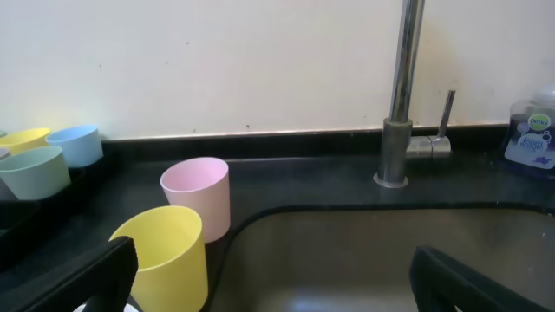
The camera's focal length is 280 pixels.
which one is more distant the pink cup @ (197,195) or the faucet @ (403,87)
Answer: The faucet.
If you stretched a string from the soap bottle @ (530,130) straight to the faucet @ (403,87), how long would it be (inches)?
Answer: Approx. 8 in.
Tell me the distance between the camera and the soap bottle @ (530,130). I need it in inches.
Answer: Approx. 15 in.
How far back from the lens is pixel (336,23) (inches)?
Answer: Approx. 16 in.
